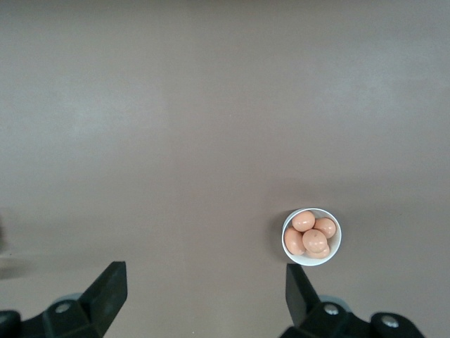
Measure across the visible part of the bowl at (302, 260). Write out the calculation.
Actual size: about 11.4 cm
Opposite edges: (311, 208), (311, 265)
Apparent size = 265 - 208 = 57 px
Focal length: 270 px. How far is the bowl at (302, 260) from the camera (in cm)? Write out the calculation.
Depth = focal length * actual size / apparent size = 270 * 11.4 / 57 = 54.0 cm
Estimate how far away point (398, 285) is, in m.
0.595
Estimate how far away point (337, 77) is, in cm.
53.8
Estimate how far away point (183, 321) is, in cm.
59.8
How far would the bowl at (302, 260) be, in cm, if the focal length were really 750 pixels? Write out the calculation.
Depth = focal length * actual size / apparent size = 750 * 11.4 / 57 = 150.0 cm
